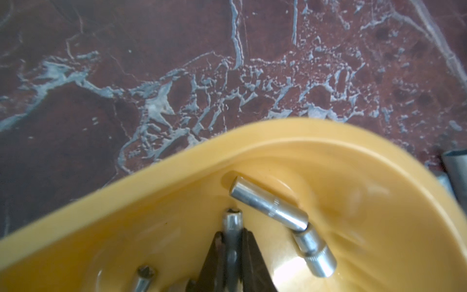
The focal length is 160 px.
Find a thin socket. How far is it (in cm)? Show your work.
Position in the image: (245, 191)
Opposite edges: (232, 184), (307, 225)
Size in pixels = √((307 − 232)² + (225 − 184)²) = 85 px
Physical size ≈ 4.7 cm
Depth = focal length × physical size / size in pixels = 160 × 4.7 / 85 = 8.8 cm
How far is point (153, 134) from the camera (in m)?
0.10
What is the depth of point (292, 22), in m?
0.11
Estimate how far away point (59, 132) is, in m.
0.10
